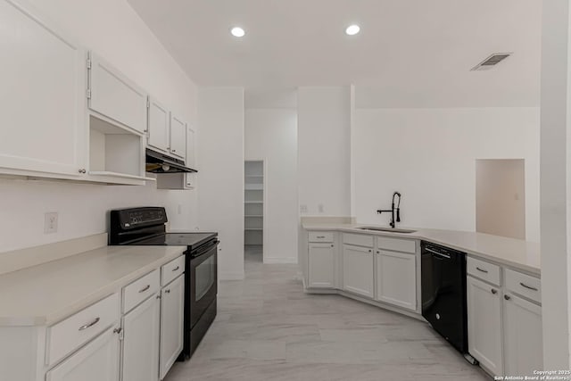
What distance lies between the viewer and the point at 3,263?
1395 millimetres

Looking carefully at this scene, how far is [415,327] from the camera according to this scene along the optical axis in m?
2.85

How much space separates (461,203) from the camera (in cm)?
547

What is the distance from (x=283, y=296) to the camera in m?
3.74

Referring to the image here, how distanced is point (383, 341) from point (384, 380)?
0.58m

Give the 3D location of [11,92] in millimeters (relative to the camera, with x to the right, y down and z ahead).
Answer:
(-1086, -388, 1140)

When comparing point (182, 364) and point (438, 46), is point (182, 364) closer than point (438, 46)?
Yes

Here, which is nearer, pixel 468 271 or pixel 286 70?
pixel 468 271

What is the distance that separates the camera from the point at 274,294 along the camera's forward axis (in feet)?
12.5

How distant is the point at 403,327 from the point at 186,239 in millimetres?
2265

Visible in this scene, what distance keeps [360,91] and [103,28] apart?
3606 millimetres

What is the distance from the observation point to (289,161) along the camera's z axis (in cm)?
570

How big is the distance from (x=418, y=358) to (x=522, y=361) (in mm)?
768

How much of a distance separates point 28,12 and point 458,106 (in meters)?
6.12

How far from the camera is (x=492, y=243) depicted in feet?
7.85

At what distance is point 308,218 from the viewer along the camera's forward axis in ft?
14.7

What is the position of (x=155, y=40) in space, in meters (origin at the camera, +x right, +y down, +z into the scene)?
(-1.42, -1.63, 3.14)

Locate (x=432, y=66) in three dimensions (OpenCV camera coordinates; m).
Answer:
(1.91, -1.62, 3.75)

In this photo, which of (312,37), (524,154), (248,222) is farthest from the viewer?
(248,222)

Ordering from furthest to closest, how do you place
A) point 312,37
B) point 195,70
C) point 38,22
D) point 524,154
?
point 524,154, point 195,70, point 312,37, point 38,22

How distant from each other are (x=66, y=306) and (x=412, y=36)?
3.57 metres

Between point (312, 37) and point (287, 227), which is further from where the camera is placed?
point (287, 227)

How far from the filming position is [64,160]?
1419 millimetres
